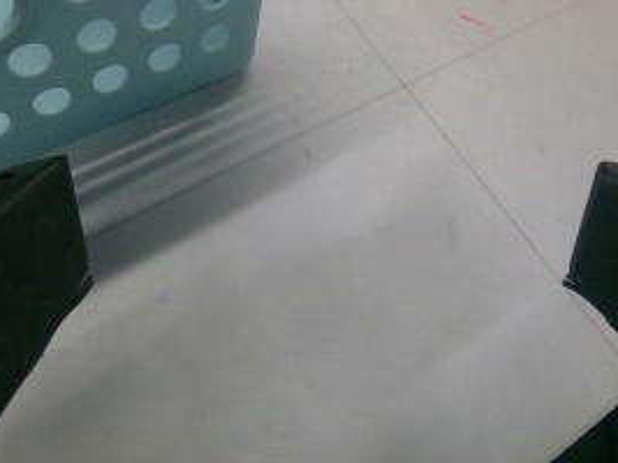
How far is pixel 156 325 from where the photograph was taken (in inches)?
4.90

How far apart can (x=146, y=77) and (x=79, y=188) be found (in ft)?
0.12

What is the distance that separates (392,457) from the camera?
0.398 feet

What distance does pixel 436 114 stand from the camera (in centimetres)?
16.2

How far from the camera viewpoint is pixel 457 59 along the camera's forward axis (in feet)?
0.57

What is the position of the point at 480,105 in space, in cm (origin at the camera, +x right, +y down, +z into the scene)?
(5.6, -4.2, 16.6)

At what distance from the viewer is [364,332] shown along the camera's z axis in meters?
0.13

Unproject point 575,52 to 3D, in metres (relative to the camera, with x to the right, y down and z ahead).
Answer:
(0.096, -0.065, 0.182)

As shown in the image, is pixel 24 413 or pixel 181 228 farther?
pixel 181 228

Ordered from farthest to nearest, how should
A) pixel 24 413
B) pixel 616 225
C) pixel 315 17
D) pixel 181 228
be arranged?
pixel 315 17, pixel 181 228, pixel 24 413, pixel 616 225

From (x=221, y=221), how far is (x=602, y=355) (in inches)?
4.35

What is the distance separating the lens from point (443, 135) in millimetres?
159

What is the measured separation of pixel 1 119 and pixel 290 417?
99 mm

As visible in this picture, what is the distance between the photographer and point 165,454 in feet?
0.37

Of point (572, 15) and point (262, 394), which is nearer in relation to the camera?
point (262, 394)

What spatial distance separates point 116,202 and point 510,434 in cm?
11.8

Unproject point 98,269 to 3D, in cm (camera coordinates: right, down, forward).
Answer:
(-5.4, 1.0, 12.8)

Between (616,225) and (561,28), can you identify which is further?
(561,28)

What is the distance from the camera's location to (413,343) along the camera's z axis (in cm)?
13.2

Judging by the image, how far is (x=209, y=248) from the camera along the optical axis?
5.28 inches

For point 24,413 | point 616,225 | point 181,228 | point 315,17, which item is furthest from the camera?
point 315,17

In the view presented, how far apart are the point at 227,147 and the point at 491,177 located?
8.1 cm

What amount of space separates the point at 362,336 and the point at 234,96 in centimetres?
8.1
